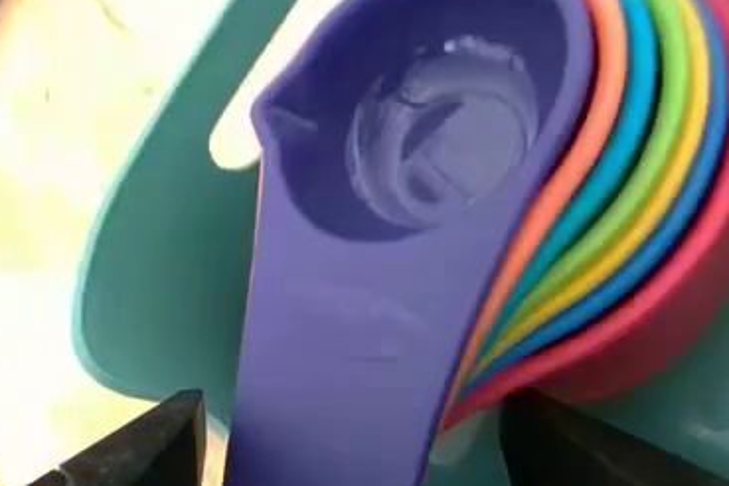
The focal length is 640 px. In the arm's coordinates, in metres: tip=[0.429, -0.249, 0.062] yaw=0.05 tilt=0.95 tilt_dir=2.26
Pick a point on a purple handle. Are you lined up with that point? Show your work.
Purple handle: at (317, 441)
Where the gripper would land if lowered vertically: (349, 409)
Gap right in the image ~ 0.005 m, ignoring height (the point only appears left of the landing spot because of the viewpoint)
Gap up in the image ~ -0.007 m
Image right, in the arm's axes = (cos(yaw), sin(yaw)) = (cos(0.05), sin(0.05)) = (0.999, 0.050)
Image up, in the arm's axes = (-sin(yaw), cos(yaw)) = (-0.050, 0.999)
Move = gap right * image right + gap up * image up = 0.005 * (0.999, 0.050) + (-0.007) * (-0.050, 0.999) = (0.005, -0.007) m
New position = tip + move = (0.429, -0.249) + (0.005, -0.007) = (0.434, -0.256) m
Length of the move = sqrt(0.005**2 + (-0.007)**2) = 0.009 m
Lined up (within 0.02 m)? 0.009 < 0.02, so yes
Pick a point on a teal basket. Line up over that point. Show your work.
Teal basket: at (151, 281)
Where the gripper would land if lowered vertically: (349, 409)
Gap right in the image ~ -0.047 m
Gap up in the image ~ 0.033 m
Image right, in the arm's axes = (cos(yaw), sin(yaw)) = (cos(0.05), sin(0.05)) = (0.999, 0.050)
Image up, in the arm's axes = (-sin(yaw), cos(yaw)) = (-0.050, 0.999)
Move = gap right * image right + gap up * image up = -0.047 * (0.999, 0.050) + 0.033 * (-0.050, 0.999) = (-0.049, 0.031) m
New position = tip + move = (0.429, -0.249) + (-0.049, 0.031) = (0.380, -0.218) m
Length of the move = sqrt((-0.049)**2 + 0.031**2) = 0.058 m
Lined up before moving (within 0.02 m)? 0.058 >= 0.02, so no
